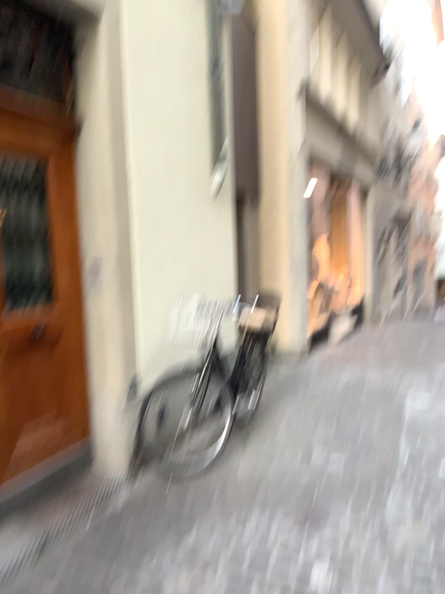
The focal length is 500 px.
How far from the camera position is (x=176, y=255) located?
12.3ft

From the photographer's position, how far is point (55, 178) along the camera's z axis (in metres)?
2.99

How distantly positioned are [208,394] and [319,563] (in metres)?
2.14

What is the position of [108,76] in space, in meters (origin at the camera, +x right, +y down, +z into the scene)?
(-0.69, -1.31, 2.97)

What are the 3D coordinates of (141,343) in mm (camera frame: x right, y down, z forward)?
(-552, 323, 3334)

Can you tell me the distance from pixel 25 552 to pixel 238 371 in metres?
2.37

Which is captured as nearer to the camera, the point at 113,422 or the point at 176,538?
the point at 176,538

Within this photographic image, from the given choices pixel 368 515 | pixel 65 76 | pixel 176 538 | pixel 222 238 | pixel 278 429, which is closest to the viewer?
pixel 176 538

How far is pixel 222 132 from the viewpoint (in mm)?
4465

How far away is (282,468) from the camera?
11.2 ft

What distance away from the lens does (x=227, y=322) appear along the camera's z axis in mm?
4578

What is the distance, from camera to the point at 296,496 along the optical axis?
9.90ft

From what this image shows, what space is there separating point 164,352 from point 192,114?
1.92m

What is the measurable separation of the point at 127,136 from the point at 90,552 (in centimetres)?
235

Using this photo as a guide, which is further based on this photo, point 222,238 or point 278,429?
point 222,238

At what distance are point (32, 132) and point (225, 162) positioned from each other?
2126 millimetres

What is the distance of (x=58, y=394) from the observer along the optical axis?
306cm

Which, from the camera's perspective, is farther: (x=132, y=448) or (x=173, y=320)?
(x=173, y=320)

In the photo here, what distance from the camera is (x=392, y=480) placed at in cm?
321

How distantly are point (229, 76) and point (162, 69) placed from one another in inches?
47.4

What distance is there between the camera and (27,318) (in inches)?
111

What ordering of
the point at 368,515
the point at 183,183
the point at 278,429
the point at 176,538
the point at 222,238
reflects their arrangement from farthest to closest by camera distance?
the point at 222,238, the point at 278,429, the point at 183,183, the point at 368,515, the point at 176,538

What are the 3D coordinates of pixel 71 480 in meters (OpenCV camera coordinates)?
(-0.94, 1.15, 3.07)
